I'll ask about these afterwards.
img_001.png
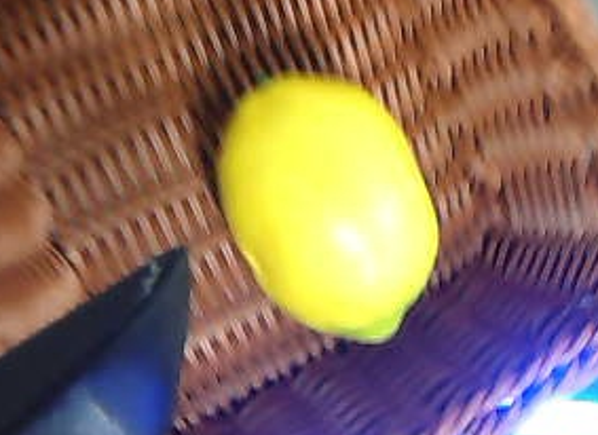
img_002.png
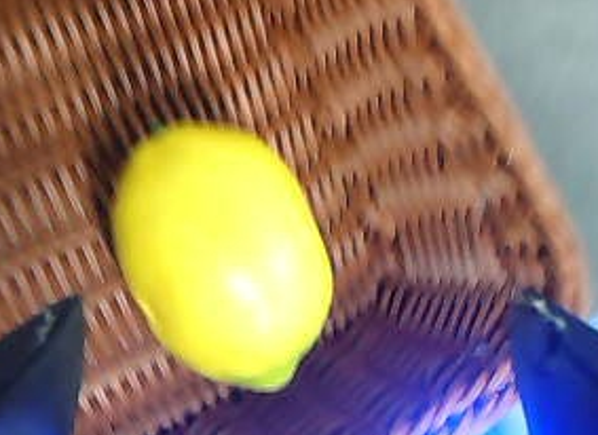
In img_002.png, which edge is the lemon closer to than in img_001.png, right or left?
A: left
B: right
A

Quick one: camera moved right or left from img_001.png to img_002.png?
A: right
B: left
A

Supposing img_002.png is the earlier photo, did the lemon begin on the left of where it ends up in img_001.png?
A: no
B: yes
B

